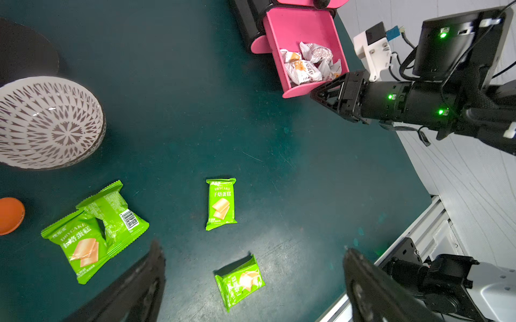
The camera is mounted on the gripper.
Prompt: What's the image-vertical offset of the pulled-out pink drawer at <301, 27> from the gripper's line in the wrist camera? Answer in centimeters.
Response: up by 14.1 centimetres

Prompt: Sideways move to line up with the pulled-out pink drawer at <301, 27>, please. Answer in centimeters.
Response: right by 9.5 centimetres

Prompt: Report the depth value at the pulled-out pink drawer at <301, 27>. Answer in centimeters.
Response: 36.9 centimetres

